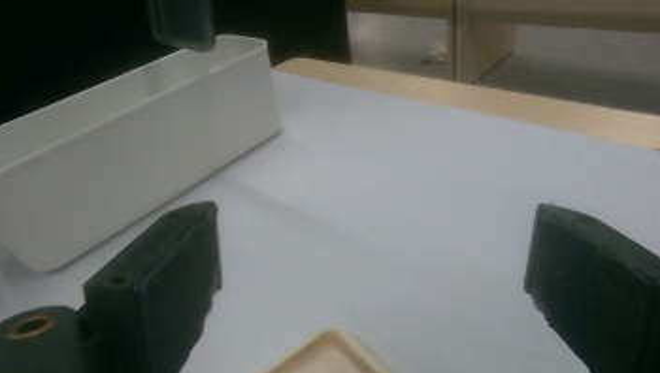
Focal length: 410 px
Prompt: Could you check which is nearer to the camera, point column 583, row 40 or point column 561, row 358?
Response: point column 561, row 358

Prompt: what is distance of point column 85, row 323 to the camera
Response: 6.4 cm

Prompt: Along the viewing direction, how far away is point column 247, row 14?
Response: 116.7 cm

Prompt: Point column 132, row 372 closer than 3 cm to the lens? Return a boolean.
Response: false

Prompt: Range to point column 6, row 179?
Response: 28.2 cm

